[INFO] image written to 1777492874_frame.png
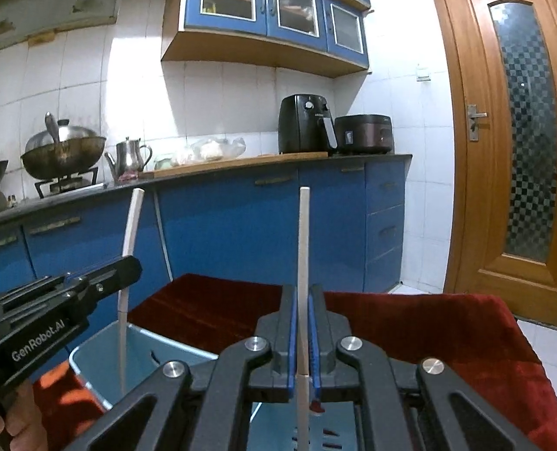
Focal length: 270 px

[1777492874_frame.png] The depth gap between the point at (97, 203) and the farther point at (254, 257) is 30.3 centimetres.
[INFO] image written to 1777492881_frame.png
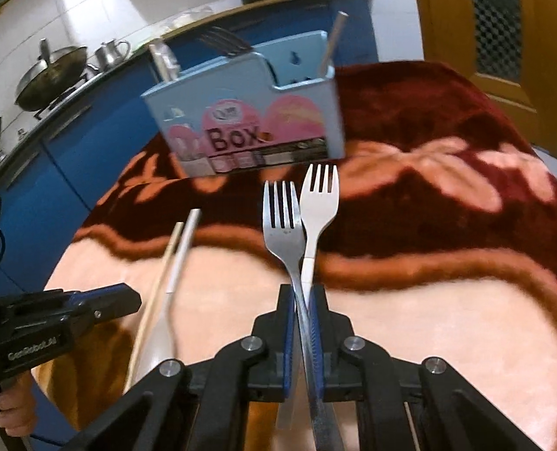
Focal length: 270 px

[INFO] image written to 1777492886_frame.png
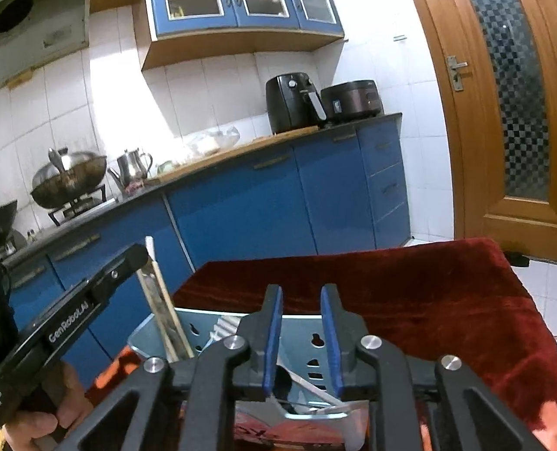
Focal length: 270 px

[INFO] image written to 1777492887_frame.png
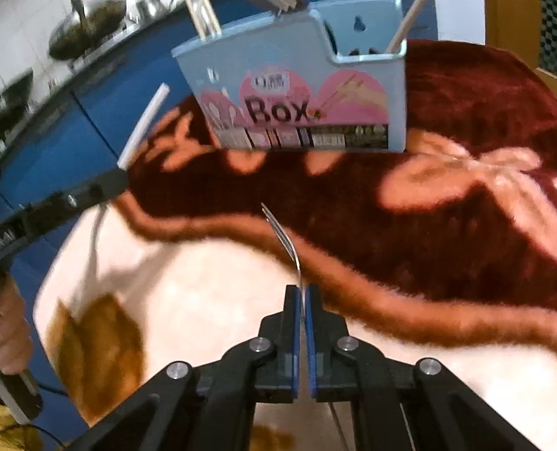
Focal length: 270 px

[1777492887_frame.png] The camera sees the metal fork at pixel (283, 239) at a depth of 16.4 centimetres.
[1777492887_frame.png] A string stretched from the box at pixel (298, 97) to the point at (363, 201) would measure 8.9 centimetres.
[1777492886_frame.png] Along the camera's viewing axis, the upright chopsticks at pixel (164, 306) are 22.4 centimetres out.
